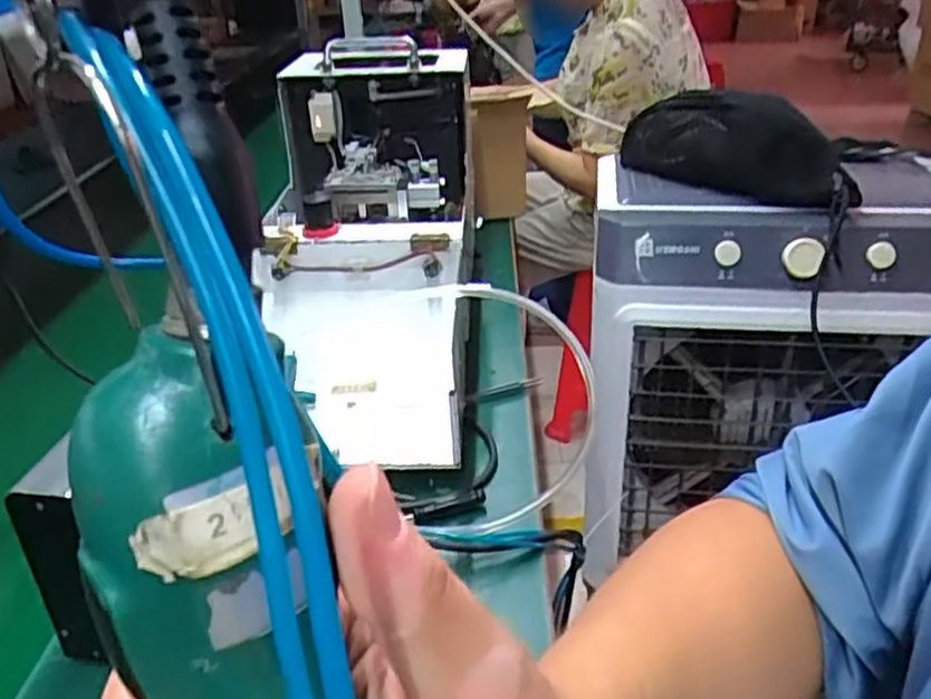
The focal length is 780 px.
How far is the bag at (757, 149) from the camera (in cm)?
86.4
